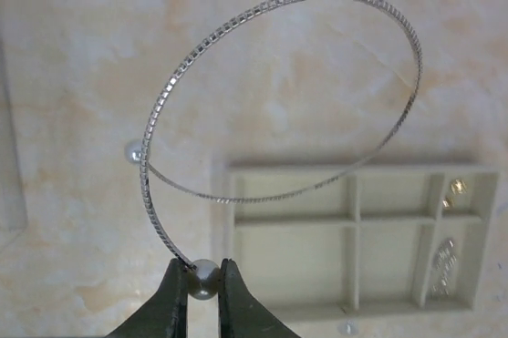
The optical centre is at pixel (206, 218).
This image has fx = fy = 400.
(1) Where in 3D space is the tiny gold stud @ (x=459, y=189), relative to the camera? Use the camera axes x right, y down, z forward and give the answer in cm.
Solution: 22.3, -2.6, 34.3
